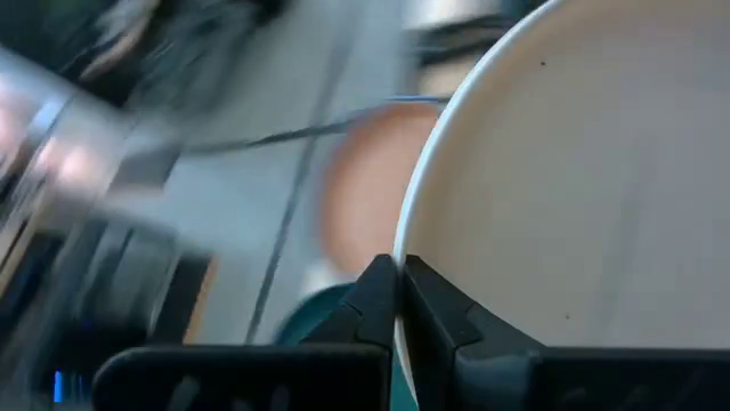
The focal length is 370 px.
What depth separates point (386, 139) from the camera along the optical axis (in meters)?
0.366

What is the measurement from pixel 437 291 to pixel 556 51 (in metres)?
0.088

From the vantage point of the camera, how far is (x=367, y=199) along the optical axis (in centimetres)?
36.3

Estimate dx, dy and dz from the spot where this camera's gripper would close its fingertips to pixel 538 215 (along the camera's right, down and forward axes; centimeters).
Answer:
(4.7, -1.7, 1.3)

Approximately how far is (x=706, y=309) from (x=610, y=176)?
0.054 m

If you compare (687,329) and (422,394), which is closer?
(422,394)

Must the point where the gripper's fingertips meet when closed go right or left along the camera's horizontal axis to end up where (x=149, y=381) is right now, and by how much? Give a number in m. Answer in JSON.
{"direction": "left", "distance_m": 0.031}

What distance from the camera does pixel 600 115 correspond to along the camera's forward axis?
12.2 centimetres

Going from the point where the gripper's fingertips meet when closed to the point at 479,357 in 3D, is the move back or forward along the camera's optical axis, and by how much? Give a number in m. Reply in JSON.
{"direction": "back", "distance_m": 0.056}

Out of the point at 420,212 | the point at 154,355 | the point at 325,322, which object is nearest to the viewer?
the point at 154,355

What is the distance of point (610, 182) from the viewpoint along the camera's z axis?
12.4 centimetres

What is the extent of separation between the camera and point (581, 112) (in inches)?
4.76

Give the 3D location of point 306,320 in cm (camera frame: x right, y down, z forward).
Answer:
(-5.7, 10.3, 34.3)

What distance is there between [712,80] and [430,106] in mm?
216

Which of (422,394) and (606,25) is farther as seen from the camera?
(606,25)

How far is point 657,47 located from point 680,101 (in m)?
0.020

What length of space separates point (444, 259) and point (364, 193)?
0.833ft

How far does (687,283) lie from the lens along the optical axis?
12.4 cm

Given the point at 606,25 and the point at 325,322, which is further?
the point at 606,25

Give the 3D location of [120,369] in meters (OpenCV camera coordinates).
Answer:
(-0.023, 0.015, 0.034)

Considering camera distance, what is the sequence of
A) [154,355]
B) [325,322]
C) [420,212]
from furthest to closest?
[420,212] > [325,322] > [154,355]

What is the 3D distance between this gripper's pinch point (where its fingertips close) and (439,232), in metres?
0.019

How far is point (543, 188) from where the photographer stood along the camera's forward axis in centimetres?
12.2

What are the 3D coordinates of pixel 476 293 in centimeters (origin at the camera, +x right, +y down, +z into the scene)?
(3.6, 2.8, 12.1)

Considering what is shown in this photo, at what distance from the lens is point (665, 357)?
1.39 inches

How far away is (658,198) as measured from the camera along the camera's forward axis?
0.408ft

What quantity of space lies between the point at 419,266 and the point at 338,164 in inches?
12.23
